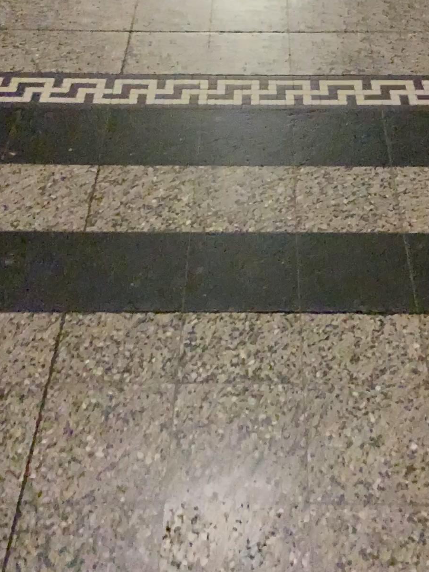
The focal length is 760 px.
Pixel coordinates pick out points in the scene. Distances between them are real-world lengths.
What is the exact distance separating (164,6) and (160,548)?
151cm

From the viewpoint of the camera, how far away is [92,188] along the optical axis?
60.3 inches

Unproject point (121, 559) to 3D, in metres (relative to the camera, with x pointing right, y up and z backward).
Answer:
(-0.12, -0.36, -1.01)

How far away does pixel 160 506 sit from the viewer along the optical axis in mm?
1057

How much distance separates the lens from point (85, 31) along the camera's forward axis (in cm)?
196

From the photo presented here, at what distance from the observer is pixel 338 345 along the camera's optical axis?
123 cm

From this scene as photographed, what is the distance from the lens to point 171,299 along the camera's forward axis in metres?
1.31

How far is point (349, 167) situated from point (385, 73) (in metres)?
0.37

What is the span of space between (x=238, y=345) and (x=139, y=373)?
17 centimetres

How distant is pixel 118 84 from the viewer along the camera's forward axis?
178 centimetres

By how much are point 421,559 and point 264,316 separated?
1.53ft

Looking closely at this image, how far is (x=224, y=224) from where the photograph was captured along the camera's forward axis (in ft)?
4.75

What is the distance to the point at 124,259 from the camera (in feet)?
4.55

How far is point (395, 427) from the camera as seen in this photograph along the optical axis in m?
1.12

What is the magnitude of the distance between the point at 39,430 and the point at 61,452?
0.05 m

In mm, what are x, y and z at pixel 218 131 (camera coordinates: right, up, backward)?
(8, 337, -1649)

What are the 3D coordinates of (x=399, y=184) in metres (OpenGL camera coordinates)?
(0.37, 0.20, -1.51)

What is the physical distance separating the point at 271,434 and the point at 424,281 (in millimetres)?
416
